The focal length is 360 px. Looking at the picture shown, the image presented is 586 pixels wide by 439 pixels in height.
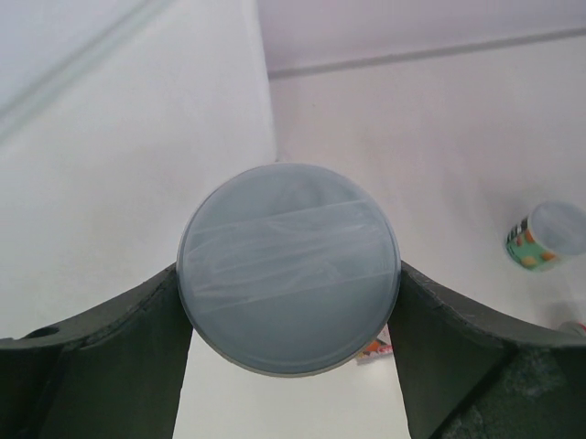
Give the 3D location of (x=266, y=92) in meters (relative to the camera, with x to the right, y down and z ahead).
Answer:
(-0.031, -0.138, 0.385)

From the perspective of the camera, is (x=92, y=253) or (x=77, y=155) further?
(x=92, y=253)

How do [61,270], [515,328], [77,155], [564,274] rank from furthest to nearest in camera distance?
[564,274], [61,270], [77,155], [515,328]

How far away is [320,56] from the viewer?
615mm

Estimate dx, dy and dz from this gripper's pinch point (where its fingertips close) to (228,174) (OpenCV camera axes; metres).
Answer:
(-0.073, -0.070, 0.251)

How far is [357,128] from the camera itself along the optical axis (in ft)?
1.84

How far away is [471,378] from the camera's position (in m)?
0.07

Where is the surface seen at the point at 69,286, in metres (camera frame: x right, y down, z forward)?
(-0.175, 0.051, 0.272)

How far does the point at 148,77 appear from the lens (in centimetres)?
24.1

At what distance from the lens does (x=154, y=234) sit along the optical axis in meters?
0.34

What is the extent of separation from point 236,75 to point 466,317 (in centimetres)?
30.2

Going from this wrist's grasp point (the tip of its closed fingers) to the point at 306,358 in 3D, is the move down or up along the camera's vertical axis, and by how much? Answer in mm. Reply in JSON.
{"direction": "down", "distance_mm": 27}

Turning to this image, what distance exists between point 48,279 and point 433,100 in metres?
0.57

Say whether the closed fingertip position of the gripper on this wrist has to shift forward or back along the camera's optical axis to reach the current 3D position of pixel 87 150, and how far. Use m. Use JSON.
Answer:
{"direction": "forward", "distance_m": 0.078}

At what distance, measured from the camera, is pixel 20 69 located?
19.1 centimetres

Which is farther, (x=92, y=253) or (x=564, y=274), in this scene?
(x=564, y=274)

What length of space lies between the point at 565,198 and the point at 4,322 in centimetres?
63.2

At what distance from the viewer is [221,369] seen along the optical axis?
0.41 metres

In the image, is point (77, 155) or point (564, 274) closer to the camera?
point (77, 155)

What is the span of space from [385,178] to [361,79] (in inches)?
8.08

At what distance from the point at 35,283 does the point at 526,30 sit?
811 mm

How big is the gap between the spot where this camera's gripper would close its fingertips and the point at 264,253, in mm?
32

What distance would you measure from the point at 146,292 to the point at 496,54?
2.390 ft

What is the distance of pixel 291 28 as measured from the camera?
56.4 centimetres

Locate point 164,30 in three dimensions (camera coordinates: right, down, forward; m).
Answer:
(-0.087, -0.126, 0.234)

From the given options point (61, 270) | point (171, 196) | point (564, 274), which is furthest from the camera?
point (564, 274)

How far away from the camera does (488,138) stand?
0.54 metres
